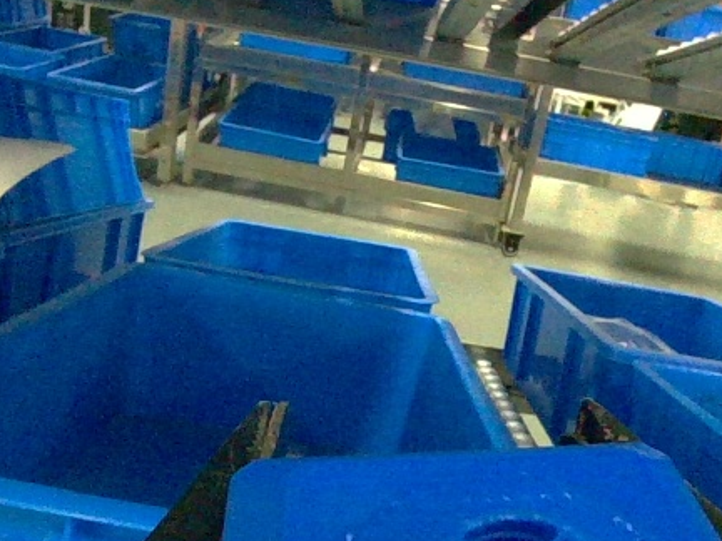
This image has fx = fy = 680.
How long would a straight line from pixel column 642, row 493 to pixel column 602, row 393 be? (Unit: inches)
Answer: 26.1
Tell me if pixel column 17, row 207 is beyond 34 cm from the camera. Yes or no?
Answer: yes
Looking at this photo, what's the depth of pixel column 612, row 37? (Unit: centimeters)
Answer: 74.9
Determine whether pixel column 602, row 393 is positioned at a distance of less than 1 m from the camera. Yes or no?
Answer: yes
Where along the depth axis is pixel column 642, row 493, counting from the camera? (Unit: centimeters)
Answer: 6.4
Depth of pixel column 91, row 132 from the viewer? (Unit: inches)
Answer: 35.4
